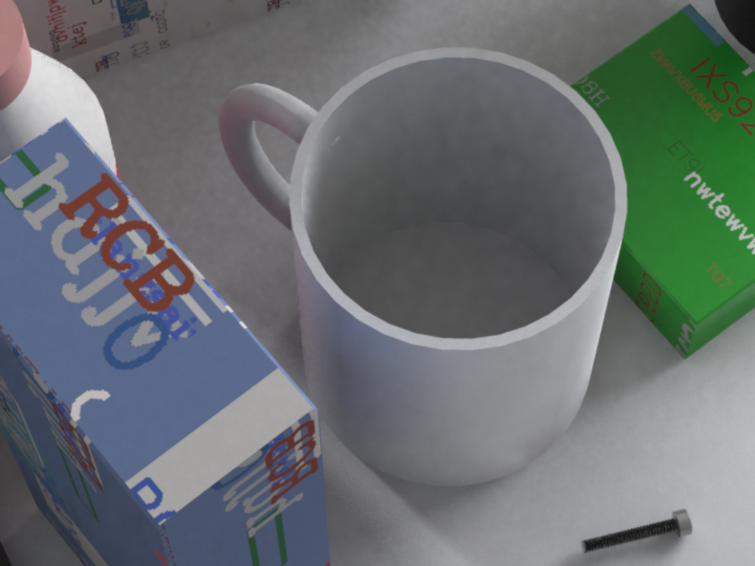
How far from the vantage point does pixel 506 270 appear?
659 millimetres

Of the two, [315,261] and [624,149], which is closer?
[315,261]

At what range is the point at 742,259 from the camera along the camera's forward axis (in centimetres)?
63.5

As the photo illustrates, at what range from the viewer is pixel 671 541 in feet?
2.06

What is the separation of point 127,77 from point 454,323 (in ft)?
0.43

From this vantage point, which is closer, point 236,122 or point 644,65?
point 236,122

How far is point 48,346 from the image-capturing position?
0.45 metres

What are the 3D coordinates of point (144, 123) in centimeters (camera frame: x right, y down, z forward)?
(-7.2, -4.9, 68.4)

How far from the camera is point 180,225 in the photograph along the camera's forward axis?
2.196 ft

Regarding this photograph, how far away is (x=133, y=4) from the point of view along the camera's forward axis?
0.66 metres

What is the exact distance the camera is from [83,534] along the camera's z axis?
0.57 metres

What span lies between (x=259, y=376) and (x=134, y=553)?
0.231 feet

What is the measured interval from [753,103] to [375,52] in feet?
0.39

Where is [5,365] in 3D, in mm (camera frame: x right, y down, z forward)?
(-80, 18, 476)

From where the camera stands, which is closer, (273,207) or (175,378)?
(175,378)

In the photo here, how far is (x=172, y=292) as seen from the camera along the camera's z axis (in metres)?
0.46

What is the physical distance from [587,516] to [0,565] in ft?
0.54
